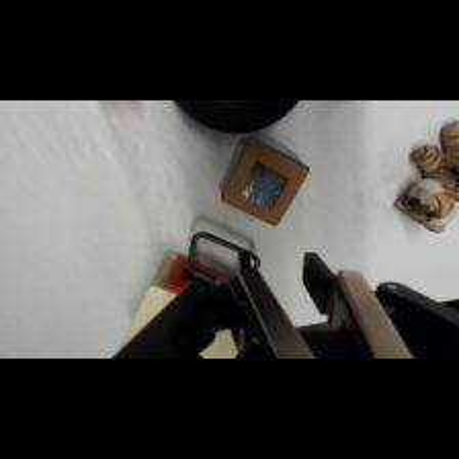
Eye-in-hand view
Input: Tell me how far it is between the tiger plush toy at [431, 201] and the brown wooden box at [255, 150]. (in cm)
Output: 24.4
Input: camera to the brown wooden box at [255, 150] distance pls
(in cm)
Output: 31.5
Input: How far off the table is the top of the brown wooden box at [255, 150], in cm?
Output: 3.9
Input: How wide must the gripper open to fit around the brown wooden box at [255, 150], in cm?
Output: 8.9
